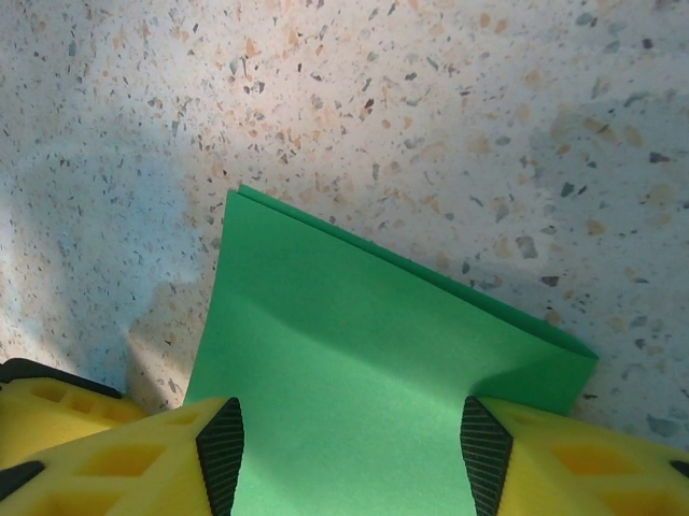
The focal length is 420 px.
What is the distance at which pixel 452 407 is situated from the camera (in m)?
0.093

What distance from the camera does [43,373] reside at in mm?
146

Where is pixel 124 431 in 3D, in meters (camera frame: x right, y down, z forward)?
(-0.039, 0.029, 0.073)

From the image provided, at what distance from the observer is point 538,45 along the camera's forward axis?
74 millimetres

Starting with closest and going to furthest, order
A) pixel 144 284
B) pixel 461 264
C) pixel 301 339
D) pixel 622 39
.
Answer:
pixel 622 39 → pixel 461 264 → pixel 301 339 → pixel 144 284

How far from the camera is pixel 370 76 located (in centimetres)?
9.1

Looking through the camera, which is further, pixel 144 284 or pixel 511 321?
pixel 144 284

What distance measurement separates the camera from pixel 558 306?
8.1 centimetres

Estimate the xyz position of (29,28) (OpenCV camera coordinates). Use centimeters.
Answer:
(-11.2, -8.3, 14.8)

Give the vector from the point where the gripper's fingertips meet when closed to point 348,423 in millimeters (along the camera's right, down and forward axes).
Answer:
(-1, 7, 15)

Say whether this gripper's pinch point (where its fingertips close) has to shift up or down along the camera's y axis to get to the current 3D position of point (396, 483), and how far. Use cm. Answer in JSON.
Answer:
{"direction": "down", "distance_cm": 2.1}

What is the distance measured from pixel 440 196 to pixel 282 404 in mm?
72

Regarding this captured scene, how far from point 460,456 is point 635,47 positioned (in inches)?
3.39

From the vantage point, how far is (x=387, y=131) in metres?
0.091

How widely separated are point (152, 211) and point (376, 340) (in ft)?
0.277

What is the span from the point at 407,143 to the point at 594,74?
0.116ft

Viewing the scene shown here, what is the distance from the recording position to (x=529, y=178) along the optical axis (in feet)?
0.260

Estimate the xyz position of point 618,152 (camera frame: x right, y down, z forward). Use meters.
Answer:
(0.047, -0.019, 0.072)

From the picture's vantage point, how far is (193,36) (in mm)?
112

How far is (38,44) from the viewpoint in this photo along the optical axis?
148 mm

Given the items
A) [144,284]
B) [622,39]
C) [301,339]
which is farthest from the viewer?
[144,284]

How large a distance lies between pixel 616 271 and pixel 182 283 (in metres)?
0.116

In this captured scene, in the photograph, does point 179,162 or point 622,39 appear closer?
point 622,39

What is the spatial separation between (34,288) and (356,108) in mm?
170

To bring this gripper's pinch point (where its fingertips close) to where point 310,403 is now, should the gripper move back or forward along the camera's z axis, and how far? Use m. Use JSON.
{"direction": "forward", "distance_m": 0.020}

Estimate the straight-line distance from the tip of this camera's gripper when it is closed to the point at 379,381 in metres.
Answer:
0.012

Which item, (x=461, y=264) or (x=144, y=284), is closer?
(x=461, y=264)
